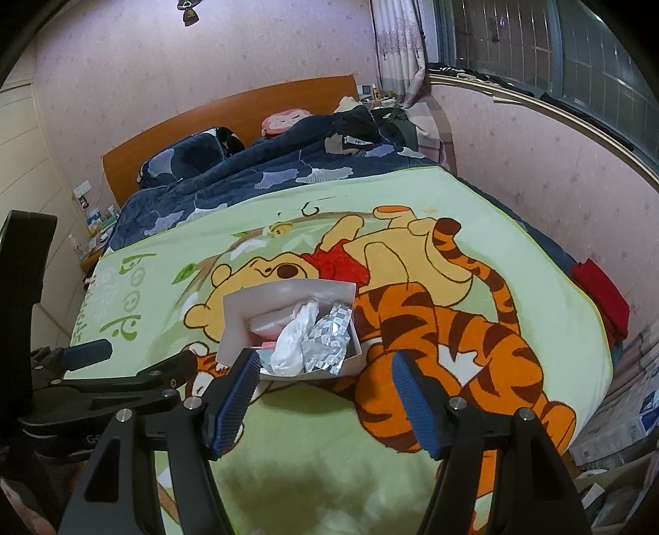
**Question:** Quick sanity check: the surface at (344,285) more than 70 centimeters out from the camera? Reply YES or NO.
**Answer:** NO

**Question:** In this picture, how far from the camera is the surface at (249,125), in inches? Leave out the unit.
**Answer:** 54.5

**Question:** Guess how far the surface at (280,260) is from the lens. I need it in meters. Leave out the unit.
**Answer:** 0.651

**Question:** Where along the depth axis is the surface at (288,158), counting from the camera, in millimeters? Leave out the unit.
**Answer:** 1206

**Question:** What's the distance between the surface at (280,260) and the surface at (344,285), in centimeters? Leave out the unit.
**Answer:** 33.3

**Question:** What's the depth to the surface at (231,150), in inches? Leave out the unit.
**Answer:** 47.3

